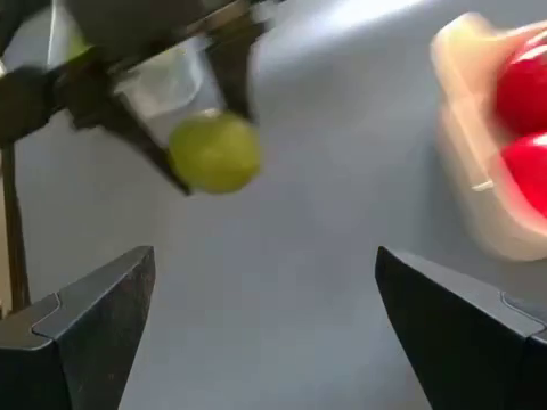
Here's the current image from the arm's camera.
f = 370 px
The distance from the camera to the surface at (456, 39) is 0.23 meters.
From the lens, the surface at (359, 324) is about 0.25 meters away.
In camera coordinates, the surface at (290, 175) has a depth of 0.30 meters.
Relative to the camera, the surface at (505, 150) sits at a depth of 0.21 meters.
